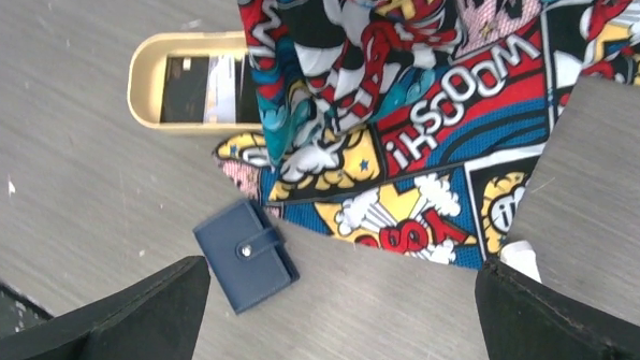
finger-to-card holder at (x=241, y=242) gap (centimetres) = 35.9
